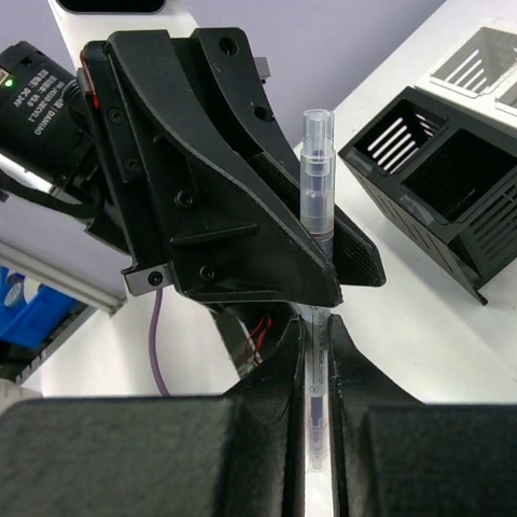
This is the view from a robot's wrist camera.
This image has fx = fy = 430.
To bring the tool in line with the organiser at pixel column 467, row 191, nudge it right.
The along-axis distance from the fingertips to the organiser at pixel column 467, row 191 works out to 0.268 m.
